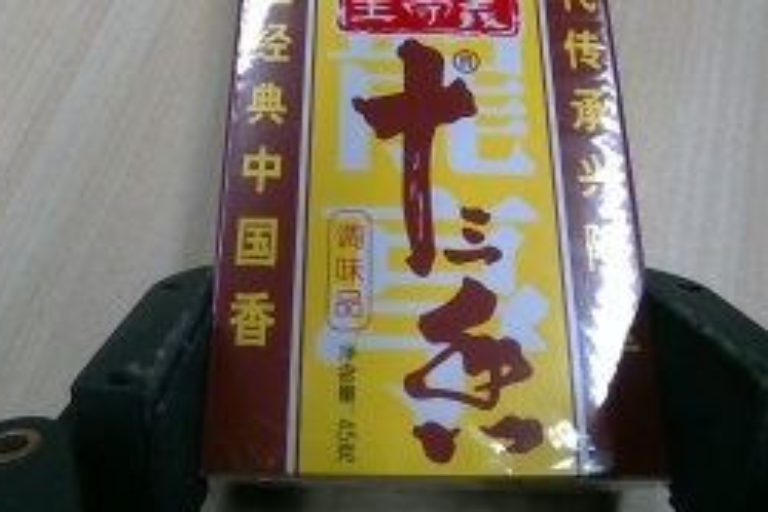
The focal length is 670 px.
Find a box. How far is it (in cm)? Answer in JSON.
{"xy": [430, 350], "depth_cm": 7.9}
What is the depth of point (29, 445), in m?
0.063
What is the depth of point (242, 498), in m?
0.104
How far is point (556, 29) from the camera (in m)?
0.092
